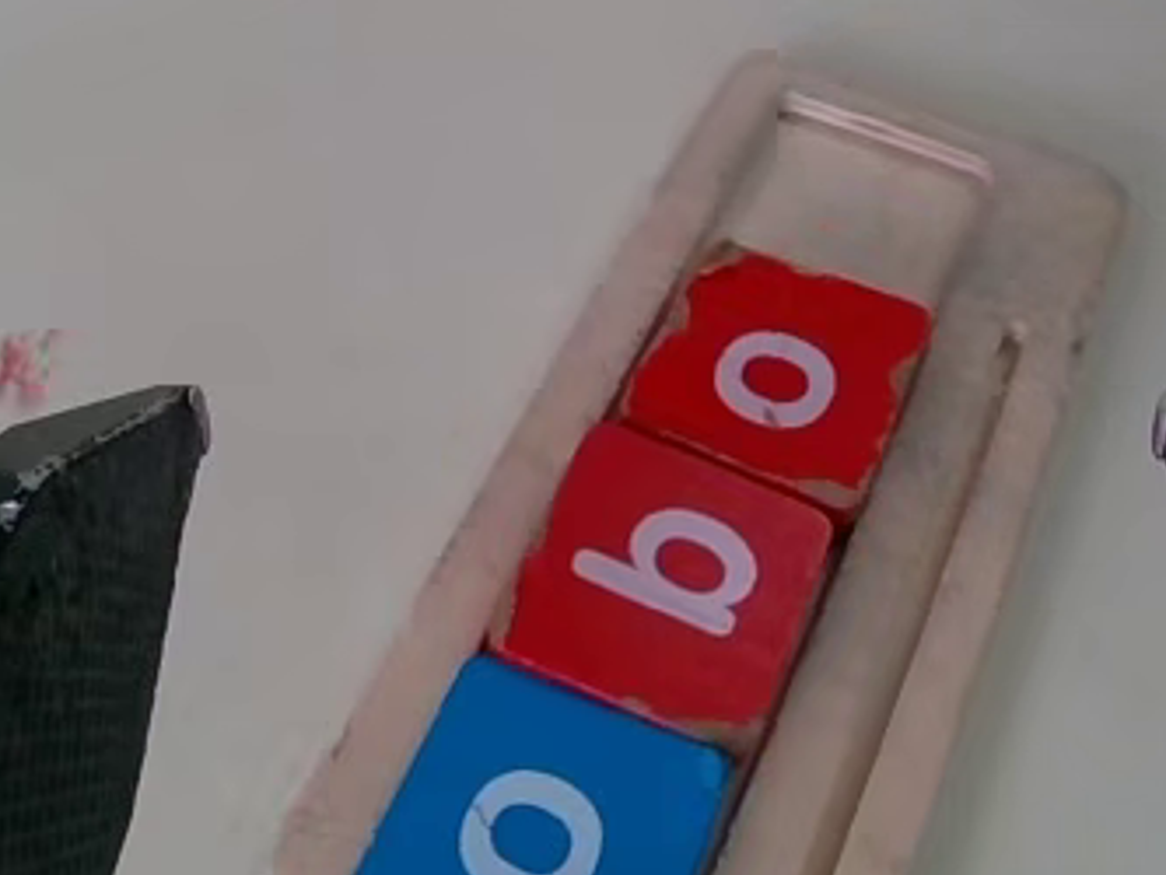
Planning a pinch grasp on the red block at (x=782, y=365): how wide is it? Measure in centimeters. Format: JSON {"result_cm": 3.1}
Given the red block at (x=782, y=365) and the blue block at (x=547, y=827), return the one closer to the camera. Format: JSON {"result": "blue block"}
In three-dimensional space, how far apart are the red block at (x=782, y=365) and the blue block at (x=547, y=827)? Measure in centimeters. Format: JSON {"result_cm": 6.3}
